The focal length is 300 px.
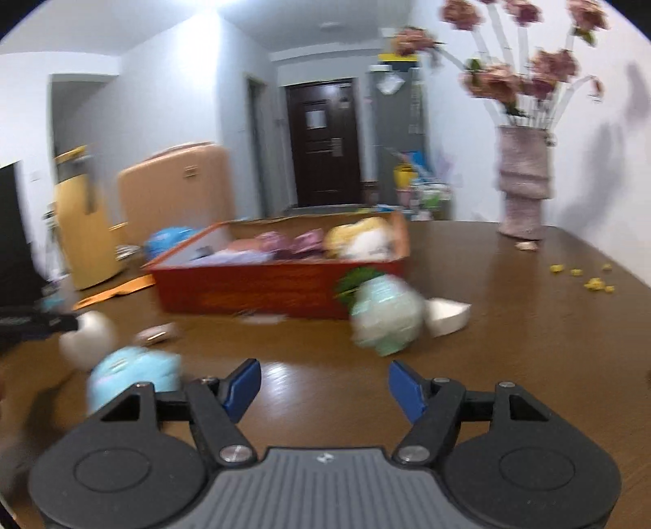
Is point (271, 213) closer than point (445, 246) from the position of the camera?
No

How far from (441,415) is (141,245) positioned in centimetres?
82.8

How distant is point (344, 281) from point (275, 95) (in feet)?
15.81

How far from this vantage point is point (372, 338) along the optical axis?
0.27 metres

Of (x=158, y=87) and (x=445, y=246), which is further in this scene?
(x=158, y=87)

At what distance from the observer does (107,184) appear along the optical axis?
283.5 cm

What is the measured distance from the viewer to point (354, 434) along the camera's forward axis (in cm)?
19.6

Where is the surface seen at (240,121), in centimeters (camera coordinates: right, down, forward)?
(-98.2, -196.0, 293.1)

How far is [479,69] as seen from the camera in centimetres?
38.2

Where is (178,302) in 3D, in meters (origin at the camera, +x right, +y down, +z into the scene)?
(-0.197, 0.012, 0.370)

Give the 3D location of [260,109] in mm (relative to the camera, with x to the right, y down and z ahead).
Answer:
(-900, -2509, 3493)

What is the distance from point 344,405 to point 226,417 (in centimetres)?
16.5

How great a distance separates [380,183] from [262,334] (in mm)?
3018

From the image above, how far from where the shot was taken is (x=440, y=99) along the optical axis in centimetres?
187.9

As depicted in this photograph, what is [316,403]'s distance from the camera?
22.7 centimetres

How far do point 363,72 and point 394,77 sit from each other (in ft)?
6.10

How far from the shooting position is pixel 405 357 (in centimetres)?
26.6

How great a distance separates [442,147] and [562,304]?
7.283 feet

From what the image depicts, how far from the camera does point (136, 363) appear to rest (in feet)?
0.74

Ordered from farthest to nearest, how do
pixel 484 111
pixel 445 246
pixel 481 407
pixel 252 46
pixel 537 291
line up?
pixel 252 46
pixel 484 111
pixel 445 246
pixel 537 291
pixel 481 407

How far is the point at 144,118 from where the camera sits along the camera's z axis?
244.7cm

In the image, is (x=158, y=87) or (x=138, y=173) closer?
(x=138, y=173)

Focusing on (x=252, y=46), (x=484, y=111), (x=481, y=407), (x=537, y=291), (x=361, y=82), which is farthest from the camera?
(x=361, y=82)
